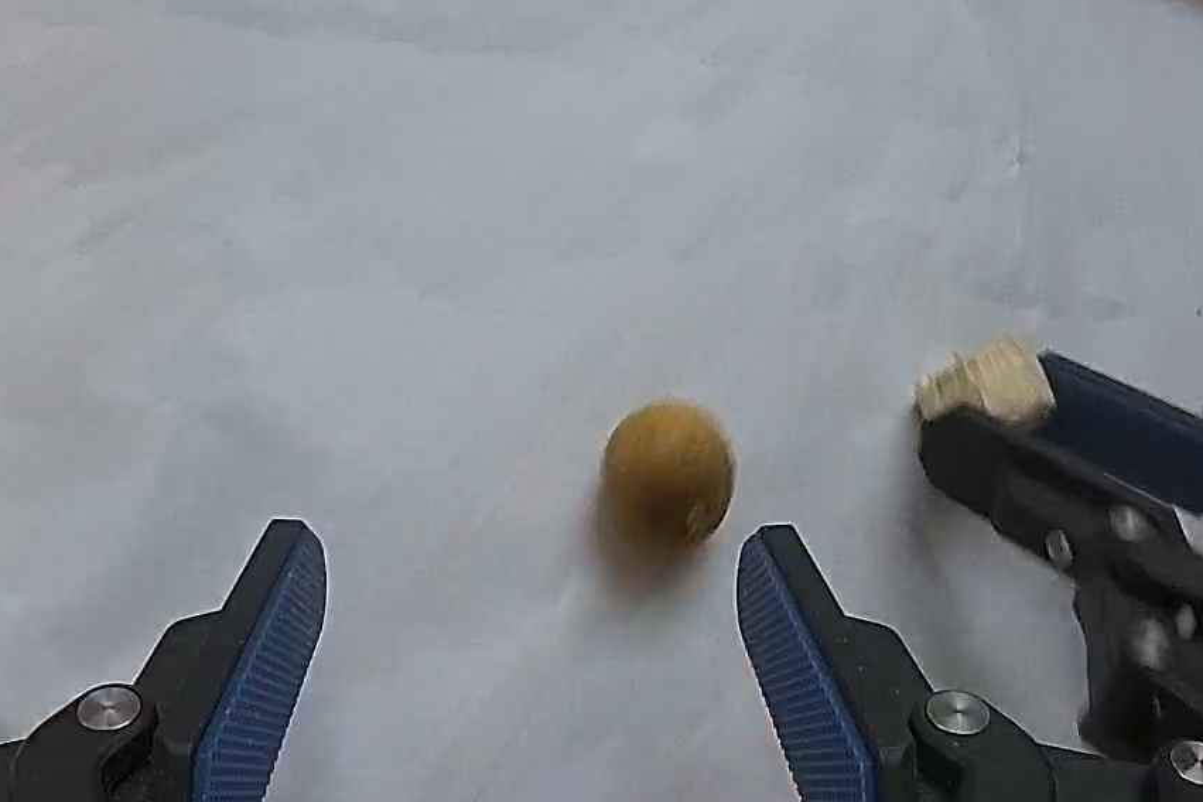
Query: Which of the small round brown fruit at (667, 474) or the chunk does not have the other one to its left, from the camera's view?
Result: the small round brown fruit
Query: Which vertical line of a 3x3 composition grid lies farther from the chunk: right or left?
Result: left
